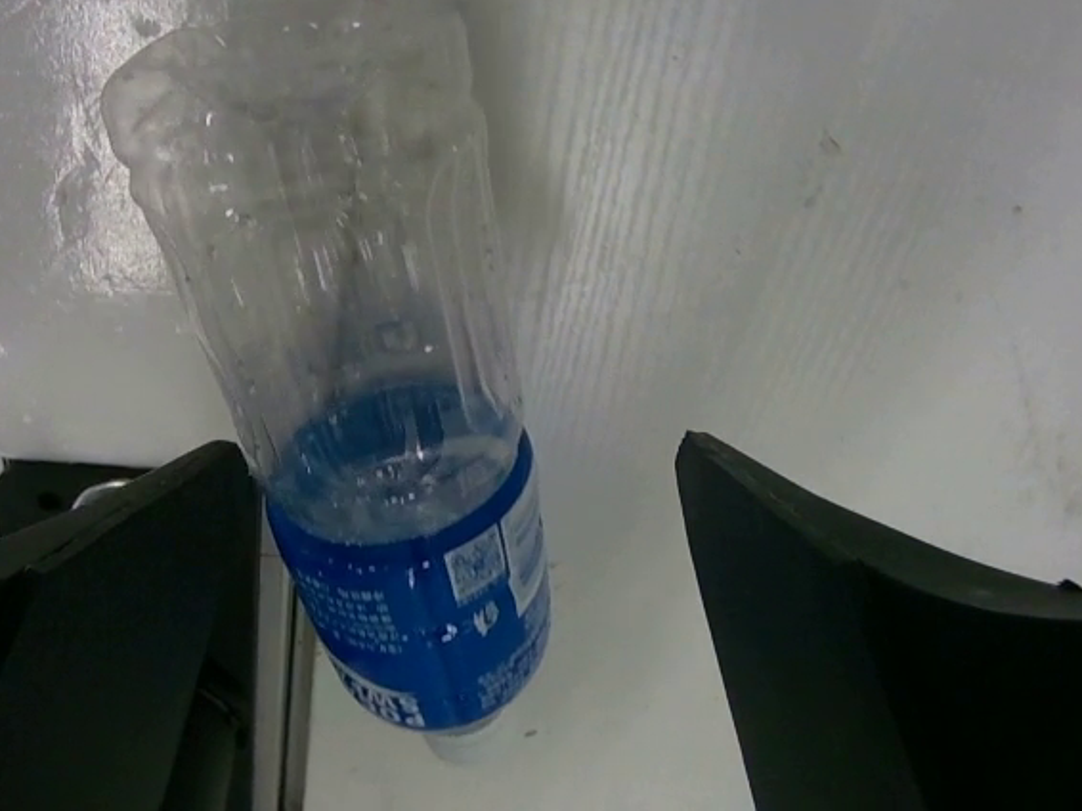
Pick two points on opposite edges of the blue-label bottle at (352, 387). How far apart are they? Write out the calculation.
Real size ≈ 16.7 cm
Edges: (272, 17), (427, 731)
Size in the image = sqrt((427 - 272)^2 + (731 - 17)^2) = 731 px
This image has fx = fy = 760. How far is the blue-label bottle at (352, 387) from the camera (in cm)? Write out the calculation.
Depth = focal length * real size / size in the image = 760 * 16.7 / 731 = 17.4 cm
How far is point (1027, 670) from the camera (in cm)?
5.3
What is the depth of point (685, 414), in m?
0.226
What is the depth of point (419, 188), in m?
0.182
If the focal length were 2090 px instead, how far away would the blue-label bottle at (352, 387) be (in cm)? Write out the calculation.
Depth = focal length * real size / size in the image = 2090 * 16.7 / 731 = 47.7 cm
